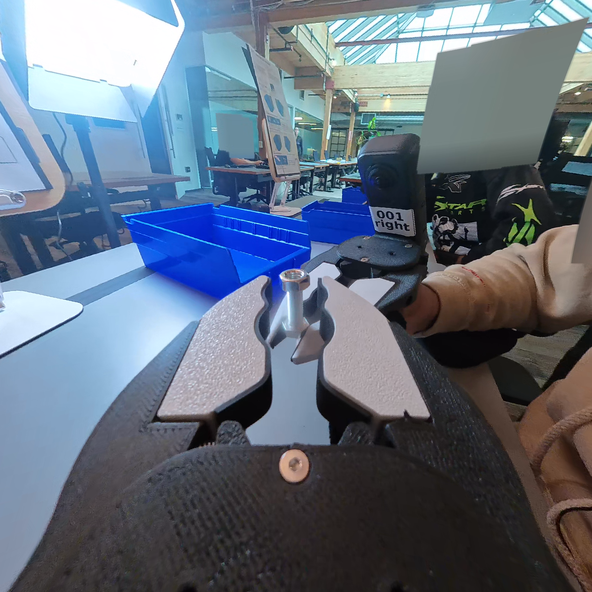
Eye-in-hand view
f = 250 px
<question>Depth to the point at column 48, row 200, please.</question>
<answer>12.9 inches.</answer>
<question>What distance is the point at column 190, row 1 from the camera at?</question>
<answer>161.1 inches.</answer>
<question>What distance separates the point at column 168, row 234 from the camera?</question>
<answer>15.7 inches.</answer>
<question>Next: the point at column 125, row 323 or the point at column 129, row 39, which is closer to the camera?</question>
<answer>The point at column 125, row 323.</answer>
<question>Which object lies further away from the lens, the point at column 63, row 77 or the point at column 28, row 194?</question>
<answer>The point at column 63, row 77.</answer>
